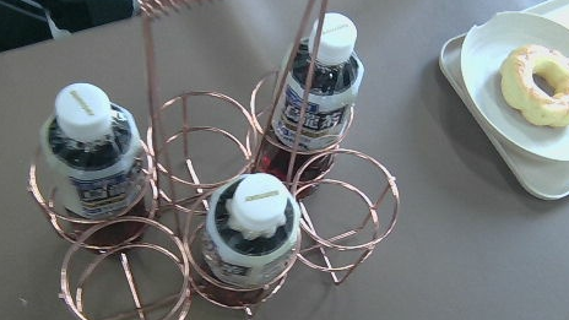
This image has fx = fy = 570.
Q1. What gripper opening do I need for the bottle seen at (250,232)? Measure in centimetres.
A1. I'd put it at 6.8 cm.

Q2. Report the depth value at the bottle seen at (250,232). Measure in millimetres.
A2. Depth: 395 mm.

